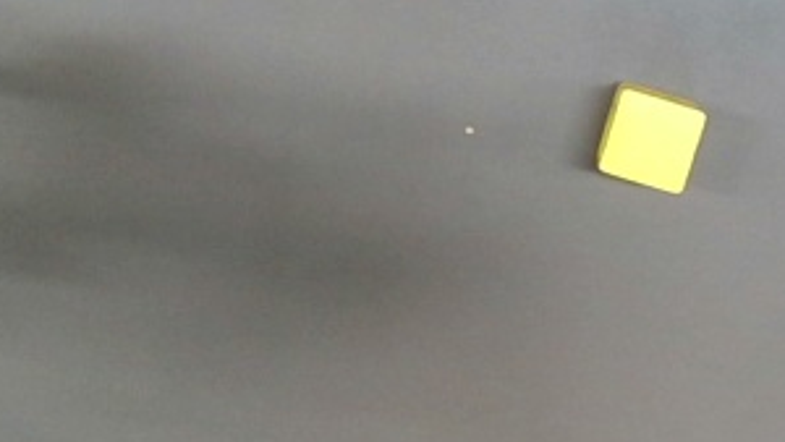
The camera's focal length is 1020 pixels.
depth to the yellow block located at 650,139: 576 millimetres
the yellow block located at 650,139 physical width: 52 millimetres
